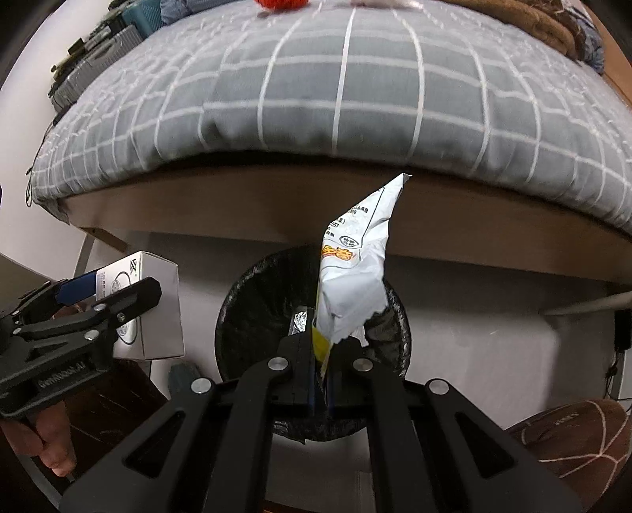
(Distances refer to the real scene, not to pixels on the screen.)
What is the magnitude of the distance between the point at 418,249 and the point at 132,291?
0.315 metres

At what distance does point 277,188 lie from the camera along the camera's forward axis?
9.23 inches

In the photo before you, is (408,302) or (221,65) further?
(408,302)

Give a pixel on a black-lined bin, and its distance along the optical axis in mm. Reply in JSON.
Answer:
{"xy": [252, 315], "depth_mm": 404}

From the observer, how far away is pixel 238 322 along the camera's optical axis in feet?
1.212

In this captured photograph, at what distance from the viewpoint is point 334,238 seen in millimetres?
93

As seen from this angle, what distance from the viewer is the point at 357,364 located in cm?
7.9

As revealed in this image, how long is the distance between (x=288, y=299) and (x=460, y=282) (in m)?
0.428

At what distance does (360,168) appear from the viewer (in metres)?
0.196

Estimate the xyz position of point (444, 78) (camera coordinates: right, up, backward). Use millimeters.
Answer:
(79, 116, -111)

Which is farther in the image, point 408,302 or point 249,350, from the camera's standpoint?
point 408,302

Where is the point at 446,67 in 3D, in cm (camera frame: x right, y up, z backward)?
(8.4, 12.8, -11.0)

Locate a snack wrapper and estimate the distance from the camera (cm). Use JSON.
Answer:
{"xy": [355, 276], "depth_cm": 7.6}

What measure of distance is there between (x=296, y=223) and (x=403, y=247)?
5.75 inches

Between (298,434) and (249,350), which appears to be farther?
(249,350)

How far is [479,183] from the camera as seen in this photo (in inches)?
6.91

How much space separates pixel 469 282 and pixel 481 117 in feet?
1.763

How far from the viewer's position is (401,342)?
0.986 feet

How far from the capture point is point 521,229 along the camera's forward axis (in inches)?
8.11
